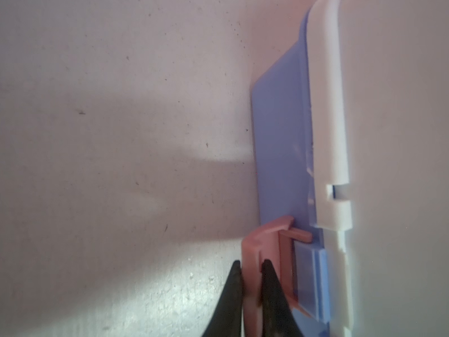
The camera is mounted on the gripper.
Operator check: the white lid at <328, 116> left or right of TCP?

right

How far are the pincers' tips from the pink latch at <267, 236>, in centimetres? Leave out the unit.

2.0

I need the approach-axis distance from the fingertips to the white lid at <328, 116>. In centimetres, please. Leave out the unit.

1.8

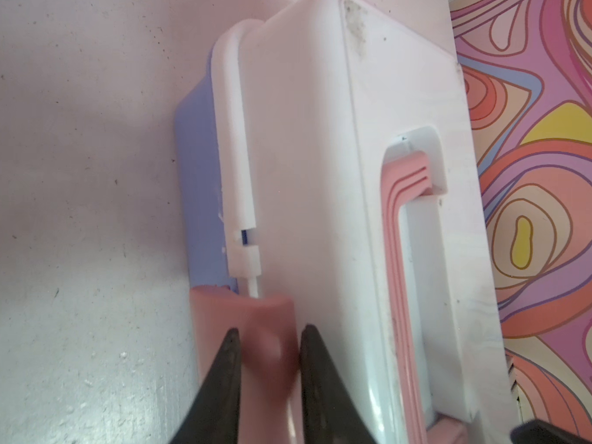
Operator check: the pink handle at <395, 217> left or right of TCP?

right

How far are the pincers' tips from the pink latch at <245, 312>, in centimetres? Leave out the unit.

1.2

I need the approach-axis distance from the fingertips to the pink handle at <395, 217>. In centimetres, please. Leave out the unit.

3.6

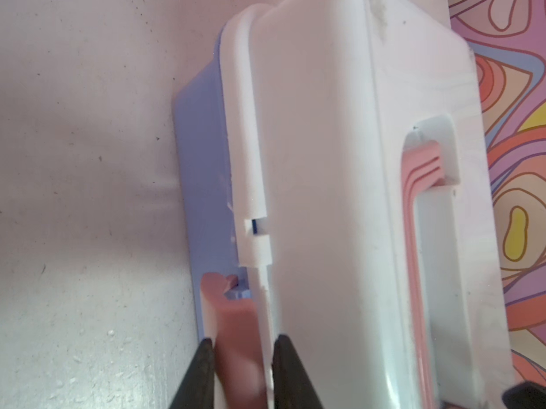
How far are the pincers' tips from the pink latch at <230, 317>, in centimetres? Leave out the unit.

1.3

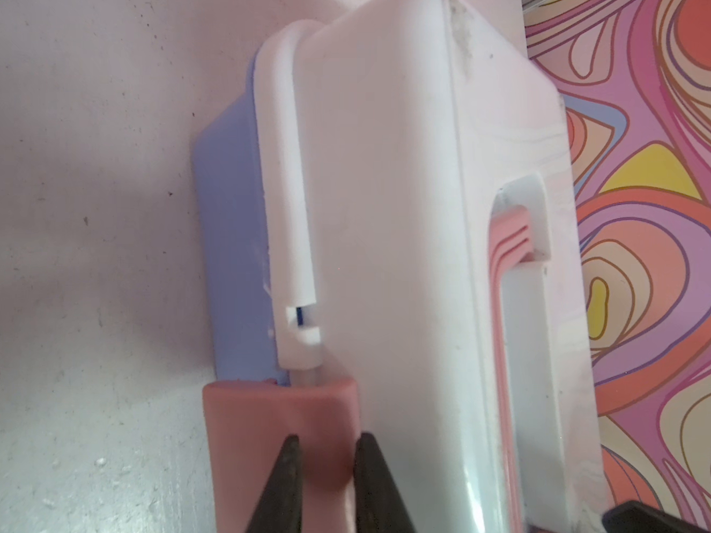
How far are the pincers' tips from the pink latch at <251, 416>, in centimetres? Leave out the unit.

2.5

